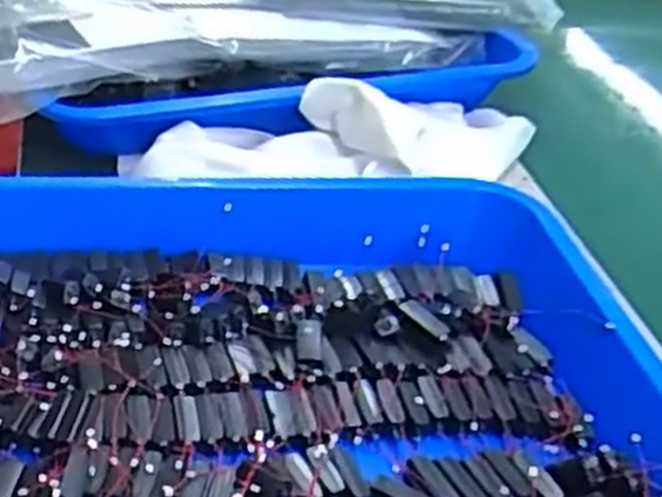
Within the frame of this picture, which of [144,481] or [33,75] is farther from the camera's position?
[33,75]

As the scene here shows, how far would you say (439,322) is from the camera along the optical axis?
1.550ft

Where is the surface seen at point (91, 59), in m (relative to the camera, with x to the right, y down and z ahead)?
(-0.151, -0.119, 0.572)

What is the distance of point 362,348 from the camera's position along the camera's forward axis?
47.3 centimetres

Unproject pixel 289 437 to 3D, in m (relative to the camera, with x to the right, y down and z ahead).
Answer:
(-0.020, 0.083, 0.411)

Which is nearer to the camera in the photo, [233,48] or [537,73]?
[233,48]

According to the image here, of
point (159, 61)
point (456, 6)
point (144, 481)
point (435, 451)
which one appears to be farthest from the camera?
point (456, 6)

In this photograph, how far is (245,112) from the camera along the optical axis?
61.4cm

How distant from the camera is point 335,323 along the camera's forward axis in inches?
18.56

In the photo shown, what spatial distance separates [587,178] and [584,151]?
0.022 m

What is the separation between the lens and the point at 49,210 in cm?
50.0

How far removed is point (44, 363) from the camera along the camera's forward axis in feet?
1.355

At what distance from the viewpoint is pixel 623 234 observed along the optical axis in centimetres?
73.0

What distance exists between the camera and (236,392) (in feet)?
1.397

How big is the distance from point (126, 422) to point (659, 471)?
213mm

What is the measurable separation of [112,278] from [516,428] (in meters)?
0.203

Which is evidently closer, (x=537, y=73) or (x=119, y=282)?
(x=119, y=282)

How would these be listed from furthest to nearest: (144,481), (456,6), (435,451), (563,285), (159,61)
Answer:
(456,6), (159,61), (563,285), (435,451), (144,481)

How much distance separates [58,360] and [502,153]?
372mm

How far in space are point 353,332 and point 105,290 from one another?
0.412ft

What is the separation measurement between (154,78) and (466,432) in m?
0.318

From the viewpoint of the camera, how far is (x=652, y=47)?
1034 mm

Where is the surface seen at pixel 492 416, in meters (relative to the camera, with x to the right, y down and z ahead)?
(0.070, 0.078, 0.449)
